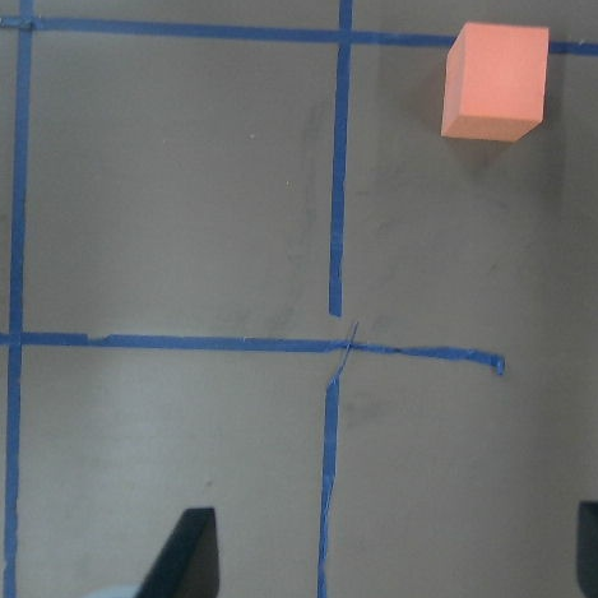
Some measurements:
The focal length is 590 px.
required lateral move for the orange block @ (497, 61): Right.
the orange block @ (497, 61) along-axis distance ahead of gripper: 26.8 centimetres.
